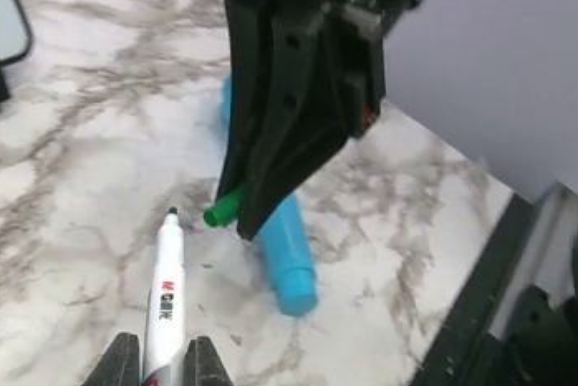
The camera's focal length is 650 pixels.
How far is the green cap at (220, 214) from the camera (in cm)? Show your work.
Actual size ≈ 2.2 cm
Endpoints: (207, 224), (241, 200)
Apparent size = √((241 - 207)² + (224 - 200)²) = 42 px
Distance = focal length × actual size / apparent size = 650 × 2.2 / 42 = 34.0 cm
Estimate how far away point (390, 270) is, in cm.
52.1
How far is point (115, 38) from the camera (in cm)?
59.7
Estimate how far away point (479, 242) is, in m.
0.597
